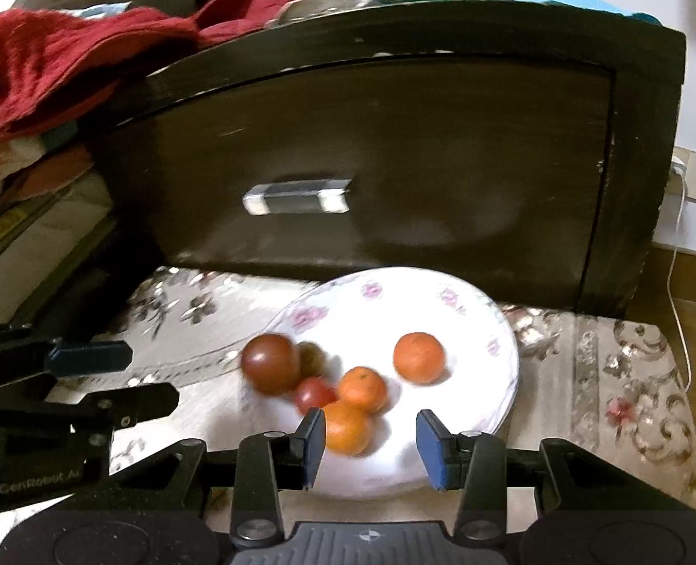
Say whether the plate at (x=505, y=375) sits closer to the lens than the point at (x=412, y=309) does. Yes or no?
yes
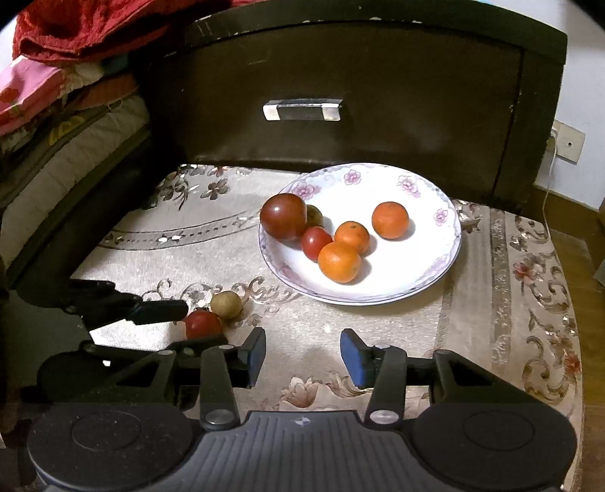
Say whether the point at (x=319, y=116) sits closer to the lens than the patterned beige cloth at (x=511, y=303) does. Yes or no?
no
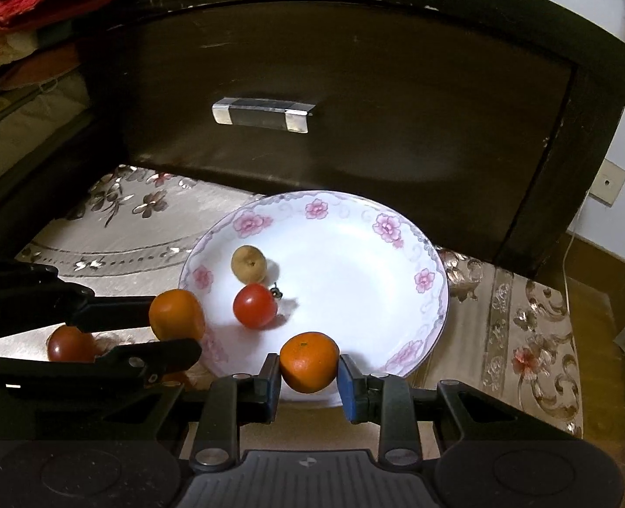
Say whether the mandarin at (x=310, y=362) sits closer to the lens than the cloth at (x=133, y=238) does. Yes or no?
yes
